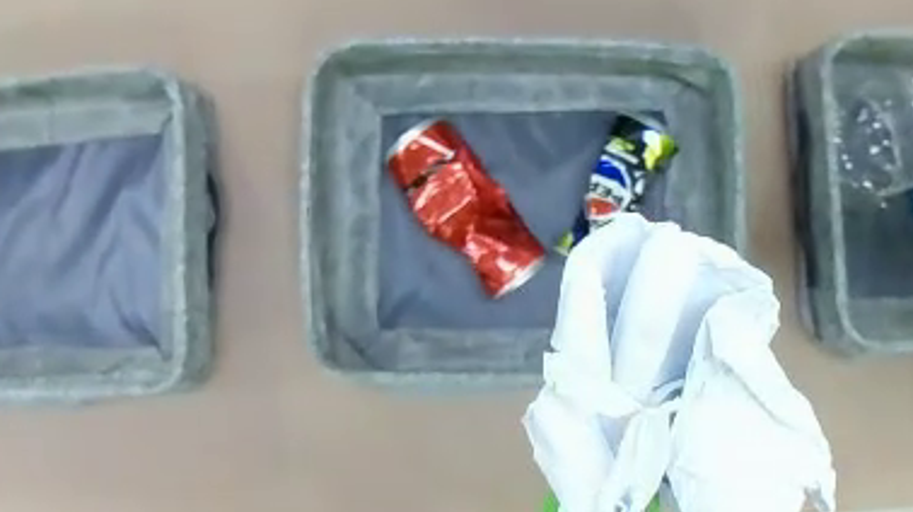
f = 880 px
Suppose a caption reads 'the crushed red can seen at (460, 204) appears on the right side of the crushed dark can seen at (643, 148)'. Is the caption correct?
=> no
Should a gripper that must stay clear of the crushed red can seen at (460, 204) avoid moving right from the crushed dark can seen at (643, 148), as seen by the camera?
=> no
